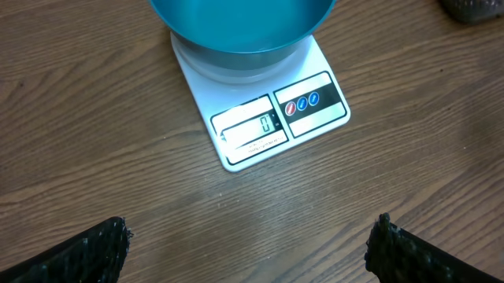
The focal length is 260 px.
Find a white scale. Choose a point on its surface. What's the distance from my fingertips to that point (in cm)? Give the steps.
Where the fingertips would meet: at (250, 232), depth: about 9.5 cm
White scale: at (272, 106), depth: about 27.3 cm
Ahead = object depth - fingertip depth = 27.3 - 9.5 = 17.8 cm
Right of the fingertips: about 2.1 cm
Down from the fingertips: about -7.1 cm
Distance = sqrt(ahead^2 + right^2 + down^2) = sqrt(17.8^2 + 2.1^2 + (-7.1)^2) = 19.3 cm
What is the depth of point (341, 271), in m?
0.259
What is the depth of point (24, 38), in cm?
29.8
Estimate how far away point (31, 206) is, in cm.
25.7
